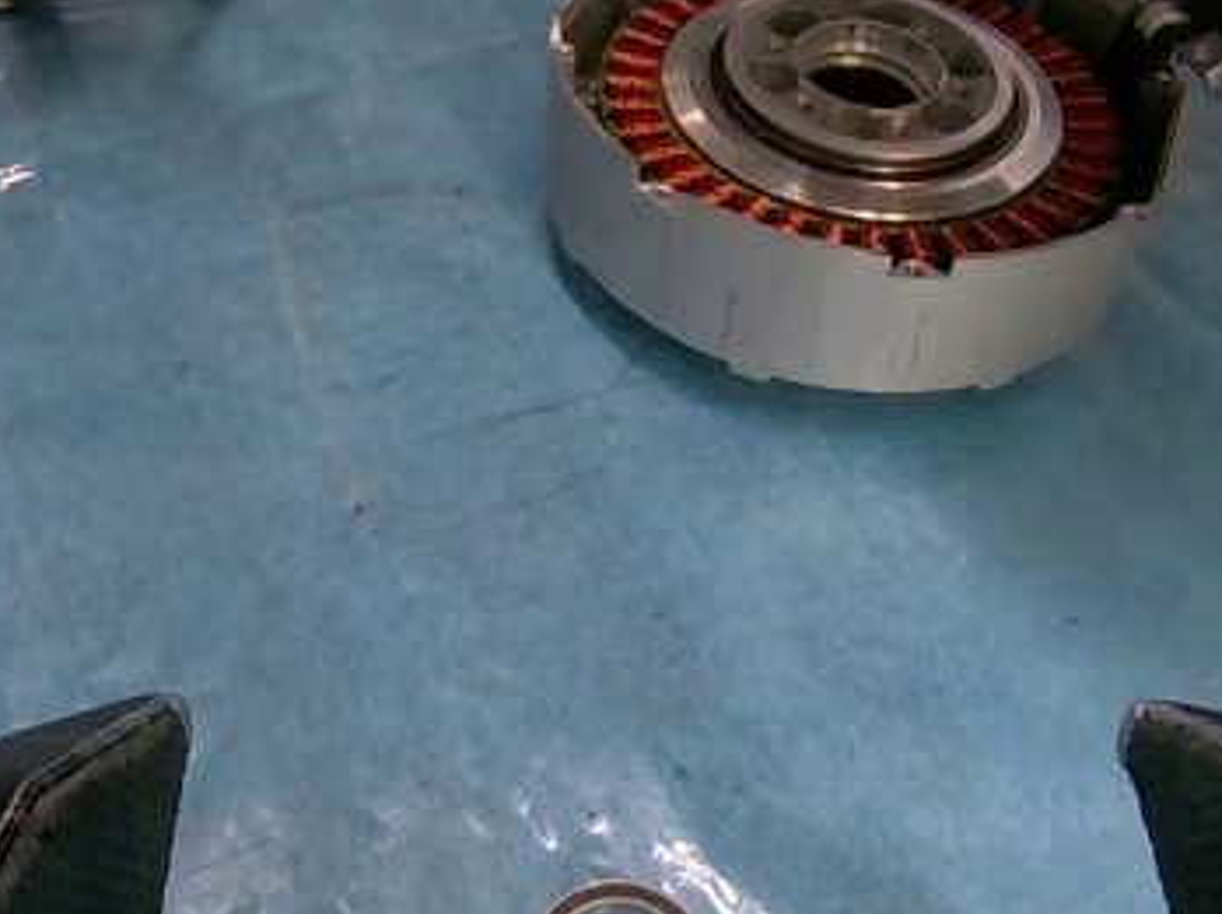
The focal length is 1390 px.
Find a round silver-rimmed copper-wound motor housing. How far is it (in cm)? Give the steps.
Position in the image: (863, 141)
Endpoints: (554, 141), (1171, 141)
Size in the image = 1171 - 554 = 617 px
Actual size ≈ 8.9 cm
Distance = focal length × actual size / size in the image = 1390 × 8.9 / 617 = 20.1 cm
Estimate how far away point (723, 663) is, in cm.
17.7
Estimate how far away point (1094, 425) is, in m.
0.202
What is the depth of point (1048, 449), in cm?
19.9
